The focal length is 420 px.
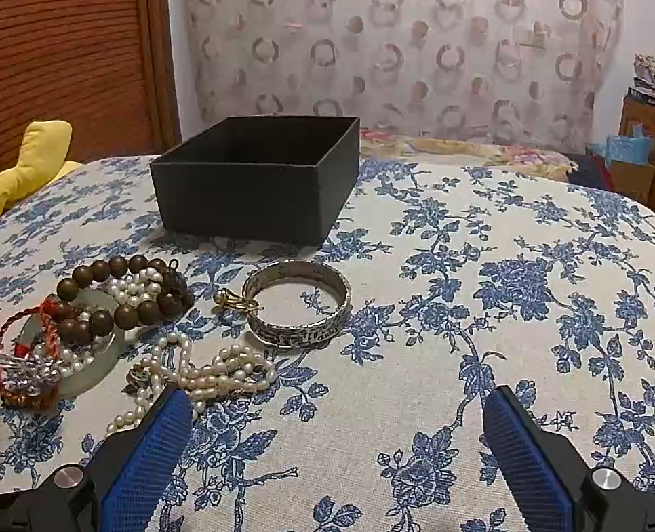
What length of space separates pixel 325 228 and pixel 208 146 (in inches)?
5.80

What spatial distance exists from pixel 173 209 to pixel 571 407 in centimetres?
28.2

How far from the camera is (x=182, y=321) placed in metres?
0.222

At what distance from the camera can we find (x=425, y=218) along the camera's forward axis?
30.9cm

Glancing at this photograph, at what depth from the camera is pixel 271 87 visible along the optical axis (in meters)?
2.134

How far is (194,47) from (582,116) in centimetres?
214.6

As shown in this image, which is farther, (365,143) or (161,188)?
(365,143)

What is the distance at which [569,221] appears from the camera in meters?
0.303

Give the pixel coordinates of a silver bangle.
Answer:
(300, 303)

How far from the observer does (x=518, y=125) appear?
1.917 meters

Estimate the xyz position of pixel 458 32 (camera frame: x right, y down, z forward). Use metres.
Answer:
(0.639, -1.161, 1.767)

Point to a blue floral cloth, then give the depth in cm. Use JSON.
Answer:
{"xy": [476, 333], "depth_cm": 20.3}

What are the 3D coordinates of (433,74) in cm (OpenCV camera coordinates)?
(53.0, -97.2, 191.4)

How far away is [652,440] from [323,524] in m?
0.148

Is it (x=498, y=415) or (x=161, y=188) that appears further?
(x=161, y=188)

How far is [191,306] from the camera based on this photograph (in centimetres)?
23.2

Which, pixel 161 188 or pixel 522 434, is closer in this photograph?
pixel 522 434

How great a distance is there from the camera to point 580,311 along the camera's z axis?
0.692ft

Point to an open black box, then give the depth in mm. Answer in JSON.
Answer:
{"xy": [239, 205], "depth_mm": 276}

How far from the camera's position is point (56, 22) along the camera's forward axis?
799 millimetres
